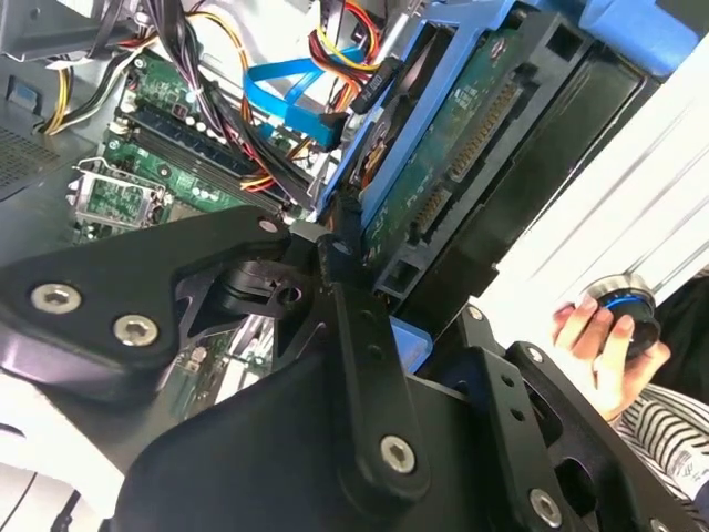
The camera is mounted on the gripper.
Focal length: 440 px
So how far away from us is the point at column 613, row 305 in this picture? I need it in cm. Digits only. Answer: 41.5
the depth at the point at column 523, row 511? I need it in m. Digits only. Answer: 0.064
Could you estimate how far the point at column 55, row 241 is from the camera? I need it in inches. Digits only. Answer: 15.2
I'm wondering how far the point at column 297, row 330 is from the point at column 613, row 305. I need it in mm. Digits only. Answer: 404
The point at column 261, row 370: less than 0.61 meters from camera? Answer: Yep.
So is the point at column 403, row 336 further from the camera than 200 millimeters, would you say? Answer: Nope.
